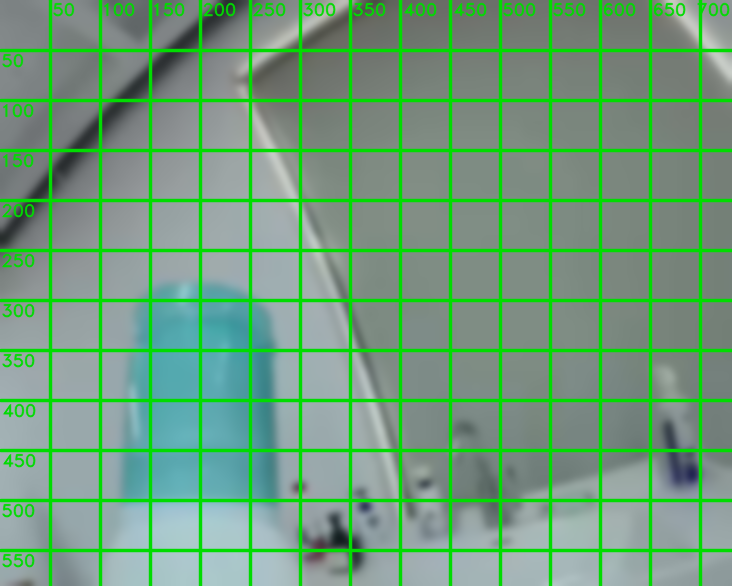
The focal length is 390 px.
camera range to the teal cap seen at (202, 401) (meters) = 0.06
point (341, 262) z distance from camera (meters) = 1.33
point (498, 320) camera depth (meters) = 1.18
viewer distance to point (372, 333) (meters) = 1.26
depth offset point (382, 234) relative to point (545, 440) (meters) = 0.24
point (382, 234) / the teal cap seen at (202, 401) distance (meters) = 1.28
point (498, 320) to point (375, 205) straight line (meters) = 0.50
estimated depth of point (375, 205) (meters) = 1.34
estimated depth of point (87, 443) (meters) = 1.24
